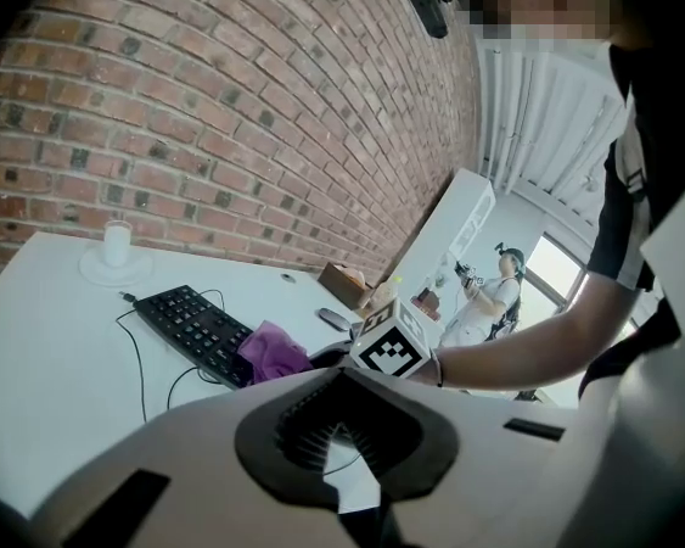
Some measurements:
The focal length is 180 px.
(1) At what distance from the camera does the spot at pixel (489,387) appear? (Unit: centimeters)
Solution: ~18.0 cm.
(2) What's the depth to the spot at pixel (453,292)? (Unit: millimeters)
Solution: ~1889 mm.
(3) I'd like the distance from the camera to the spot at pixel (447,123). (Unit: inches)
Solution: ~34.7 in.
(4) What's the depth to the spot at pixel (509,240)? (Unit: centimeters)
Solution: ~190.9 cm.
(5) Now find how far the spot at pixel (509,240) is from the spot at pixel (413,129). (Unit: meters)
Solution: ~2.183 m.
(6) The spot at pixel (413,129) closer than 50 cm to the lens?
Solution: No.
